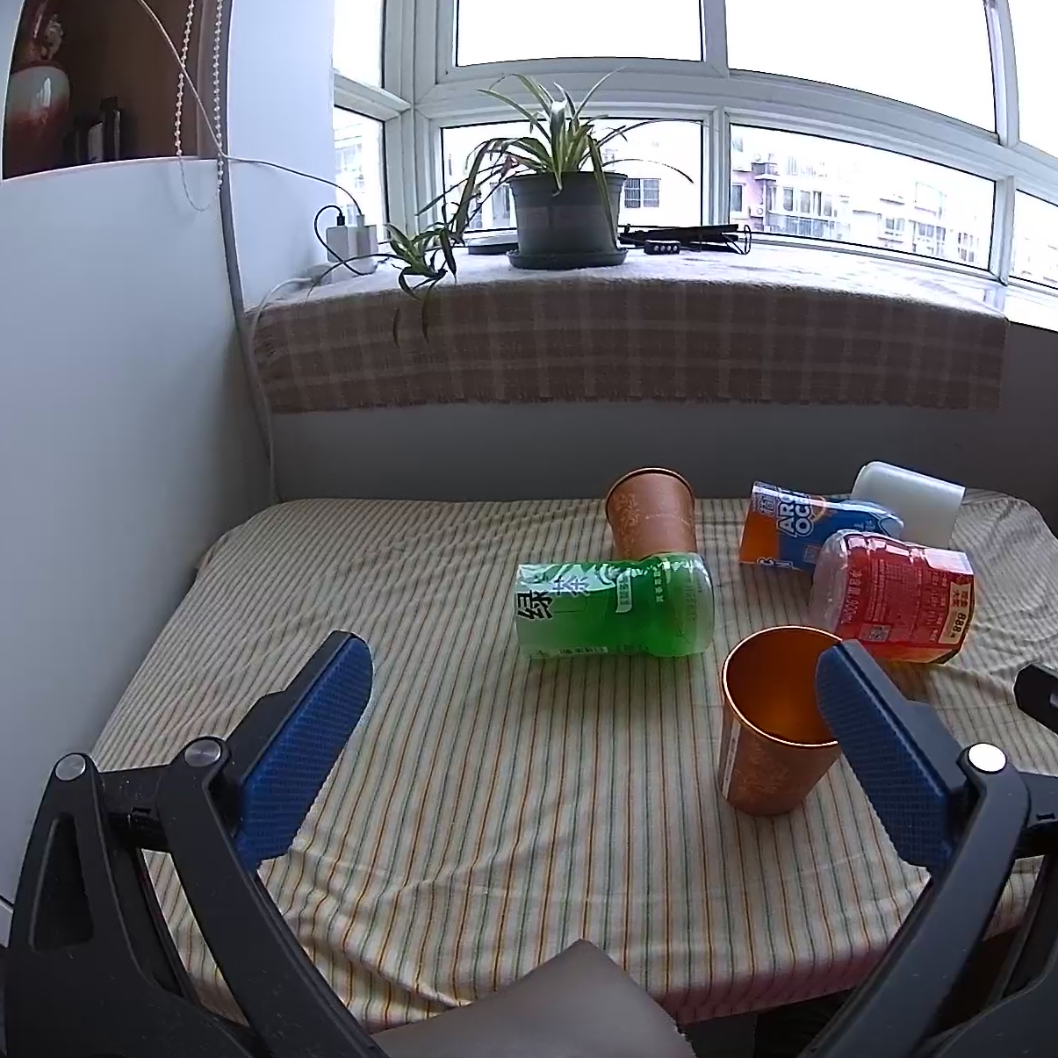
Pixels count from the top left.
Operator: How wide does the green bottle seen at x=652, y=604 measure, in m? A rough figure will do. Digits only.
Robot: 0.05
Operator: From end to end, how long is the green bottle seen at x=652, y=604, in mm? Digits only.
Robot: 116
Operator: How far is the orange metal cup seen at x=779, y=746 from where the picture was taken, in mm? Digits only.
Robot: 189
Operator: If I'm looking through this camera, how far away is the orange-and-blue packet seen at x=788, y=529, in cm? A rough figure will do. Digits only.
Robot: 38
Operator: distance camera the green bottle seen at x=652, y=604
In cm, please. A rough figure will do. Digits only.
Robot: 30
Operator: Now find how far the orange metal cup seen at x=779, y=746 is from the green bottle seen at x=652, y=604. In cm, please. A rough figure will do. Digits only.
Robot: 13
